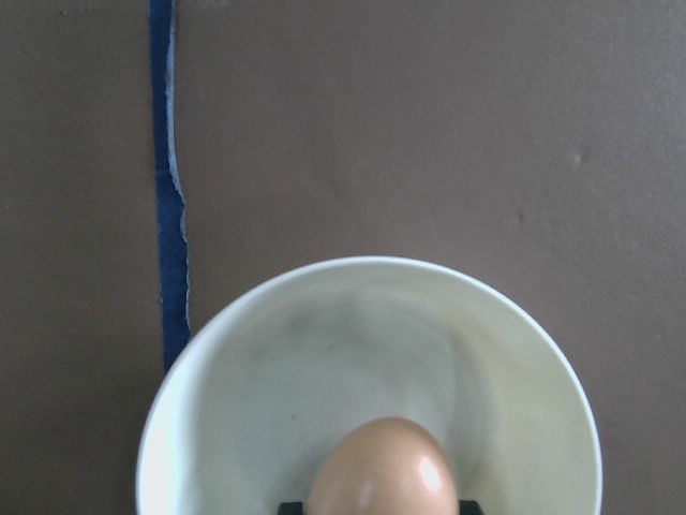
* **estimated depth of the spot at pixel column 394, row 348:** 16.8cm.
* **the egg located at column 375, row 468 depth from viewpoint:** 15.0cm.
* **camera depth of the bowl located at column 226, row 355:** 16.0cm.
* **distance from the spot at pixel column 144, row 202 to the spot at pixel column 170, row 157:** 1.8cm.
